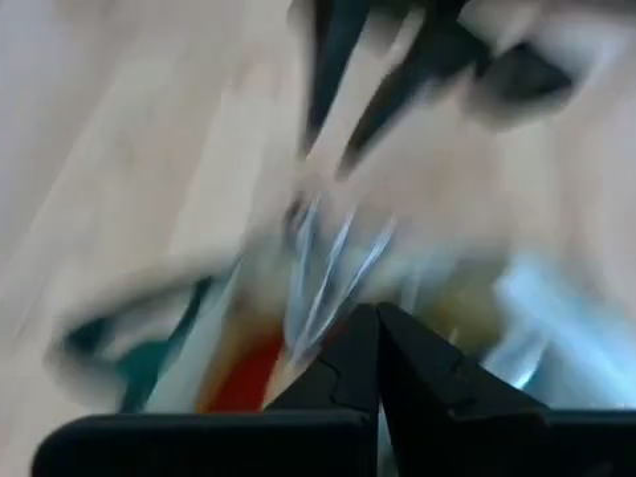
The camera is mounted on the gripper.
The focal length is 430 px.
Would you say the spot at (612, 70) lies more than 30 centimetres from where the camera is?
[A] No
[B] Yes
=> [B]
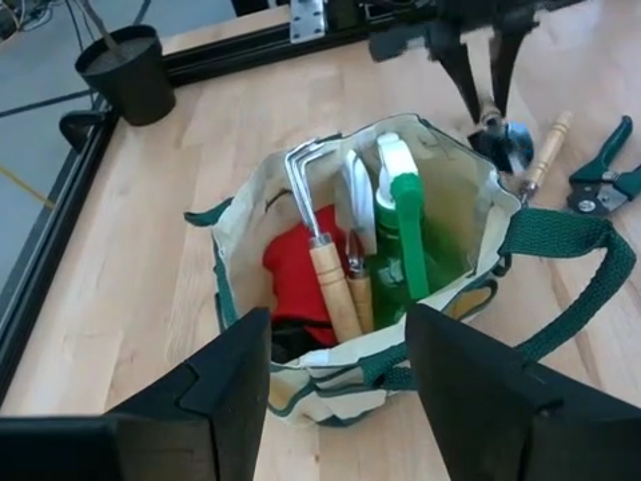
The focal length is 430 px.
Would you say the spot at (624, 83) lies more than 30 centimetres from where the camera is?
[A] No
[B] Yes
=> [B]
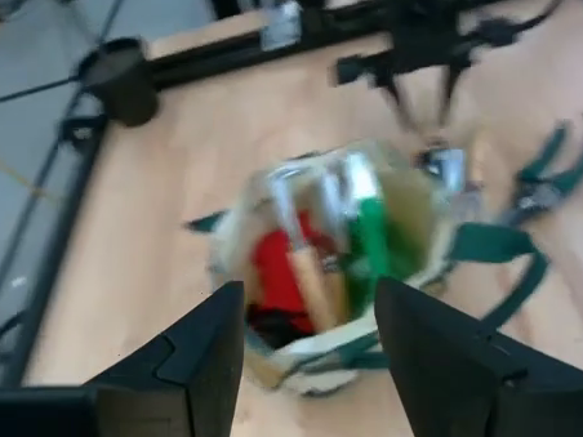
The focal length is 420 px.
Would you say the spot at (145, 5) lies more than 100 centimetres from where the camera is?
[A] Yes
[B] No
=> [A]
